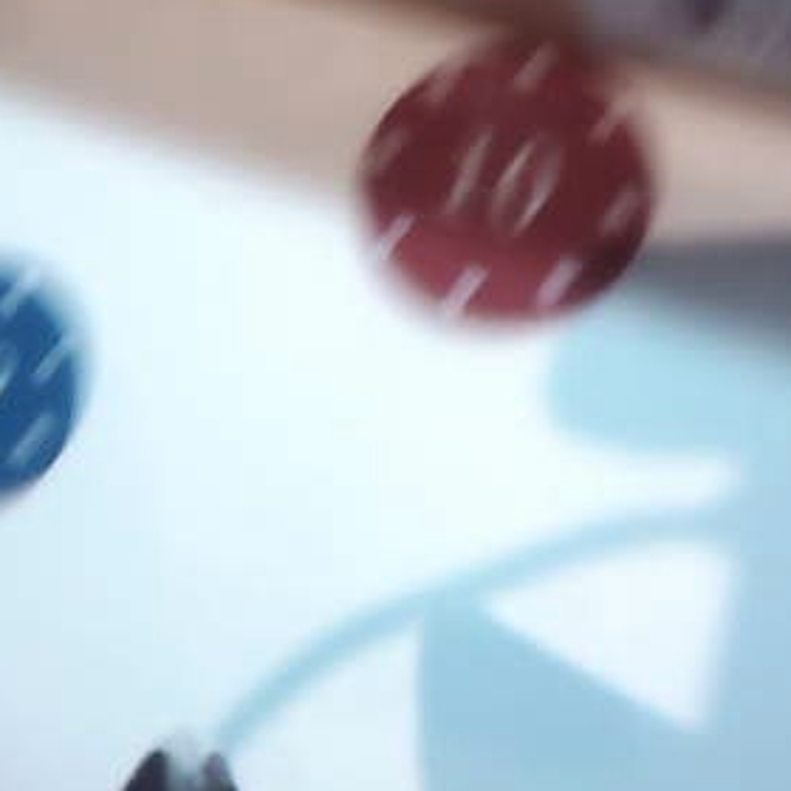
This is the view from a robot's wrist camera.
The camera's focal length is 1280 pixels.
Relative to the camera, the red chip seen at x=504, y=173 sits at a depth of 17 cm.
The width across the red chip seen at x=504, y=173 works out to 4 cm.
